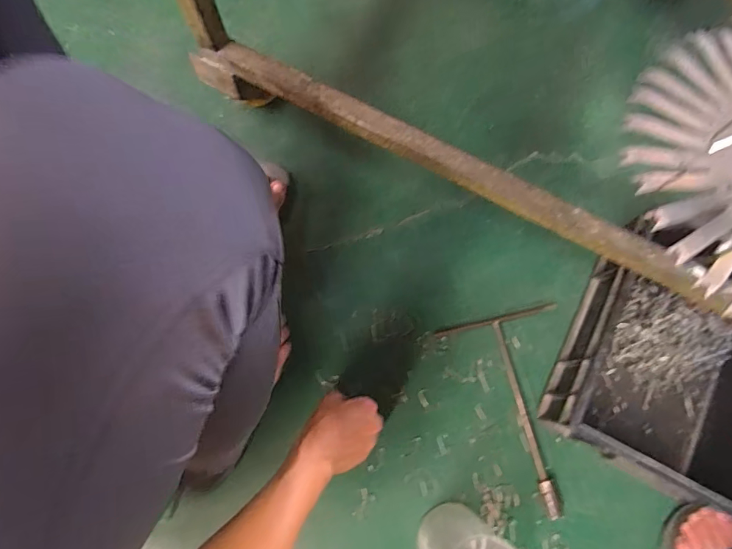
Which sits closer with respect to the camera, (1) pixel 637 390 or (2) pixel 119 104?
(2) pixel 119 104

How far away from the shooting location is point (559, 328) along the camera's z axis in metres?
0.693

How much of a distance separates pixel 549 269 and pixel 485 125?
0.879 ft

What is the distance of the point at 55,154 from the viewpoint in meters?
0.177

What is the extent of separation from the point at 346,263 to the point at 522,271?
28.4 centimetres

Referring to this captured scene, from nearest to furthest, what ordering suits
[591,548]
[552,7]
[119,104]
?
1. [119,104]
2. [591,548]
3. [552,7]

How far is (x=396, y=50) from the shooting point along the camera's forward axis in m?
0.762

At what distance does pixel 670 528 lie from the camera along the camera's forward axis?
62.8 cm

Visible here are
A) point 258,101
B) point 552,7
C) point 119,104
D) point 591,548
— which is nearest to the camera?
point 119,104

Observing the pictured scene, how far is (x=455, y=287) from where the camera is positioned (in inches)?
28.12

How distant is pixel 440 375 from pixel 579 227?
28.4cm

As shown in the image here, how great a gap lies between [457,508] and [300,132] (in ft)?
2.050

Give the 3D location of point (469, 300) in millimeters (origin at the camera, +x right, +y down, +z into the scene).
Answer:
(167, 43, 716)

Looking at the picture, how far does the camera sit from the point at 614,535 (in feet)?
2.052

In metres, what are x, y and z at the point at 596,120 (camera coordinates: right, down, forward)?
(0.398, -0.265, 0.766)

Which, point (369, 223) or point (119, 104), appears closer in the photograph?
point (119, 104)

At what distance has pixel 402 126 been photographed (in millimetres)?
564

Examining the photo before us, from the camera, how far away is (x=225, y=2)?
78.9 centimetres

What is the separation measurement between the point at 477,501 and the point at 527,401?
0.160 metres

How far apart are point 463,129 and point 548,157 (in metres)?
0.149

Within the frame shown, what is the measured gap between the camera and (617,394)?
2.150 ft

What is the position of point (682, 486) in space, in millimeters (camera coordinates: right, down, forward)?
(379, 254, 530)

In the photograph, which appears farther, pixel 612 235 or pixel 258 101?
pixel 258 101
